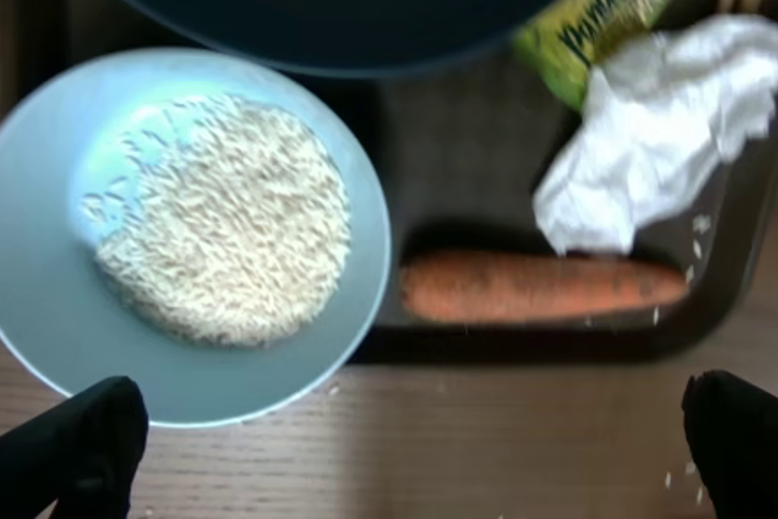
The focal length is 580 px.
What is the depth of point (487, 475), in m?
0.277
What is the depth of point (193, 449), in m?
0.241
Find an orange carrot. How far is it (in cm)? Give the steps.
Location: (470, 288)
Opposite edges: (543, 256), (543, 318)
Size in the image = 318 - 256 = 62 px
Real size: about 2.5 cm
Depth = focal length * real size / size in the image = 580 * 2.5 / 62 = 23.4 cm
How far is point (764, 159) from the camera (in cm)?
26.2
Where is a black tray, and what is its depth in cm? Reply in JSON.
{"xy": [461, 129], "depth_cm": 22.9}
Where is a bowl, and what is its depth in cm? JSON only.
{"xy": [78, 336], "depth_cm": 18.9}
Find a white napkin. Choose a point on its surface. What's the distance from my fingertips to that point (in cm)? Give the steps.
Where the fingertips would meet: pixel (411, 405), depth: about 9.5 cm
White napkin: pixel (681, 94), depth: about 21.9 cm
Ahead = object depth - fingertip depth = 21.9 - 9.5 = 12.4 cm
Right of the fingertips: about 10.3 cm
Down from the fingertips: about -7.5 cm
Distance = sqrt(ahead^2 + right^2 + down^2) = sqrt(12.4^2 + 10.3^2 + (-7.5)^2) = 17.8 cm
